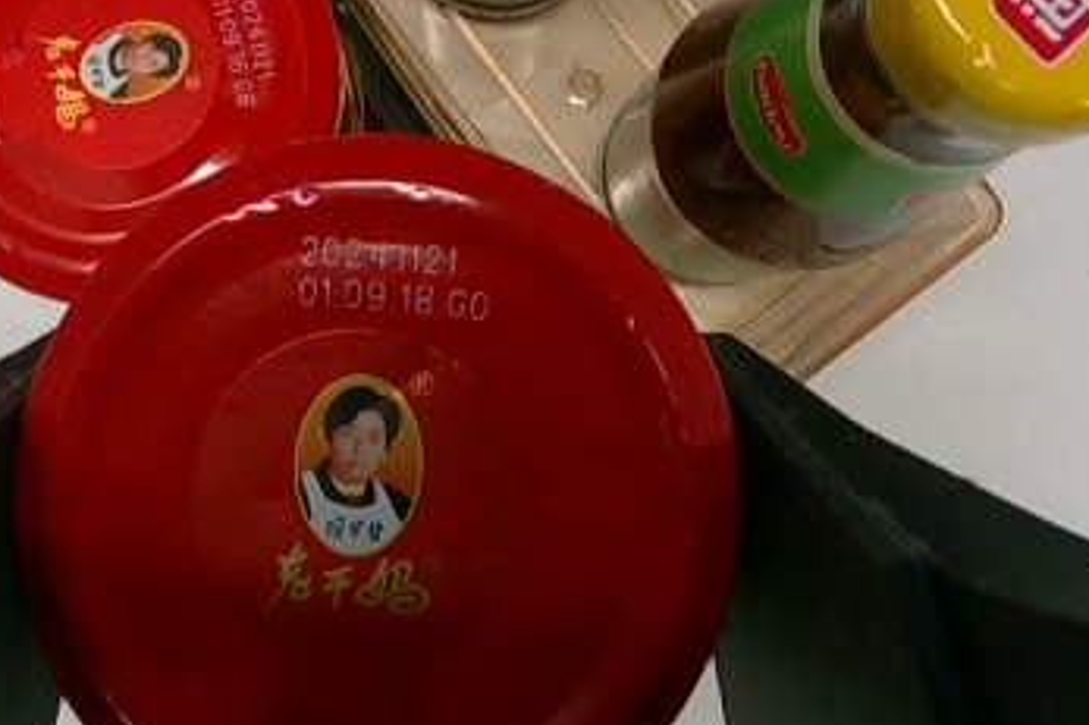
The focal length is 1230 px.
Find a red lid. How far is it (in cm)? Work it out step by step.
Pixel: (378, 459)
Opposite edges: (20, 505), (735, 505)
Size in the image = 735 − 20 = 715 px
Actual size ≈ 6.6 cm
Distance = focal length × actual size / size in the image = 1230 × 6.6 / 715 = 11.4 cm
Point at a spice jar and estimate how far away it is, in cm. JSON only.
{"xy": [1027, 4], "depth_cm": 12.2}
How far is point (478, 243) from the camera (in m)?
0.110
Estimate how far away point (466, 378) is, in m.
0.110
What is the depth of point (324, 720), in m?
0.108
